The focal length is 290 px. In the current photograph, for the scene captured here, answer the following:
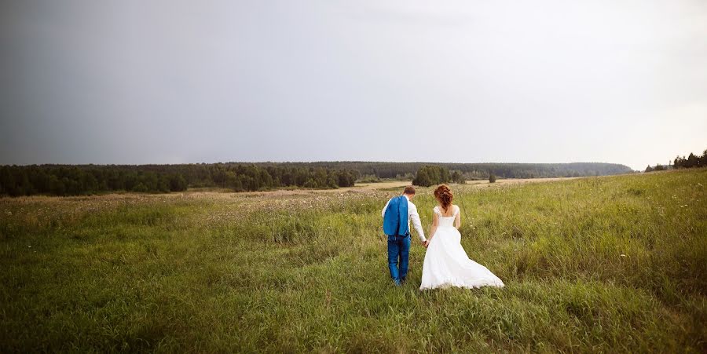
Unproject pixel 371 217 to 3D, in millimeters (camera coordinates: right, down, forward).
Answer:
(788, 1710, 12523)

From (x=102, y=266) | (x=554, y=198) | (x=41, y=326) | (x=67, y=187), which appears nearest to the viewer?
(x=41, y=326)

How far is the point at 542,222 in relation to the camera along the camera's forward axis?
8711 mm

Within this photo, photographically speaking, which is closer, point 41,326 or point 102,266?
point 41,326

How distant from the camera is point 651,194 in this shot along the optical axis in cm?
1111

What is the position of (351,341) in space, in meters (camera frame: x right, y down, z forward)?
(-0.03, 2.28, 4.07)

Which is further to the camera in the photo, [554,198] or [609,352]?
[554,198]

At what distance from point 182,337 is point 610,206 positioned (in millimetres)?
11770

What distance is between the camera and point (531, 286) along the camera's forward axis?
518 cm

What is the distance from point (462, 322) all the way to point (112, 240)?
41.7 feet

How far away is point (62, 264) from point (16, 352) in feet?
18.1

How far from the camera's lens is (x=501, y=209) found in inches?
457

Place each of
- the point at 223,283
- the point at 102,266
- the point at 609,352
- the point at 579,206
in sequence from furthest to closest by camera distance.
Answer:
the point at 579,206, the point at 102,266, the point at 223,283, the point at 609,352

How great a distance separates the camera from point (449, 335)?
4027 millimetres

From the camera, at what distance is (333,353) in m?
3.76

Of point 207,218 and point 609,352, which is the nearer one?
point 609,352

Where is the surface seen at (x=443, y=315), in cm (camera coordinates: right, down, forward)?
(143, 220, 468)

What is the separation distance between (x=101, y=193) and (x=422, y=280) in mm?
86895

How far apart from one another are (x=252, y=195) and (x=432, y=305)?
4803cm

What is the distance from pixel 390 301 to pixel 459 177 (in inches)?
773

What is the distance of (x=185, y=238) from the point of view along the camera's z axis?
38.2 feet

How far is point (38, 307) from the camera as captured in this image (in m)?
5.32

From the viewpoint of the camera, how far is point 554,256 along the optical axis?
20.7 ft
